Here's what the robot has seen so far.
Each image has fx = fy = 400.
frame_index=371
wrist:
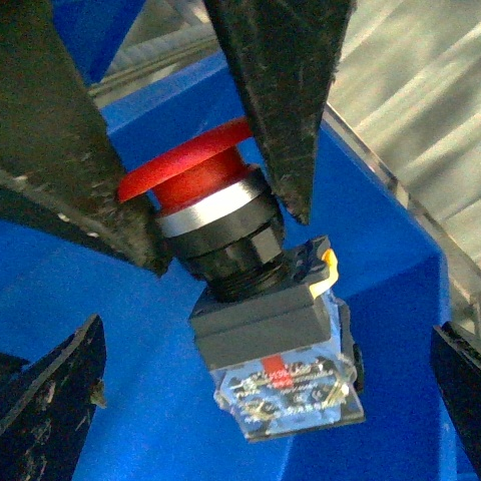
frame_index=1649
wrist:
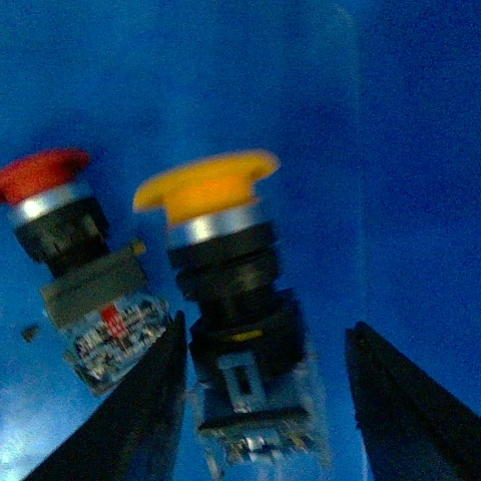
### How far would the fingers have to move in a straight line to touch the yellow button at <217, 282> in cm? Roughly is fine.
2 cm.

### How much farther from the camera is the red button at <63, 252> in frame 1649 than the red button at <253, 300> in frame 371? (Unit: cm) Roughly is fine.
3 cm.

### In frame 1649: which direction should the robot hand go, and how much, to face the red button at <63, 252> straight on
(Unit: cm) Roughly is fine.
6 cm left / 1 cm up.

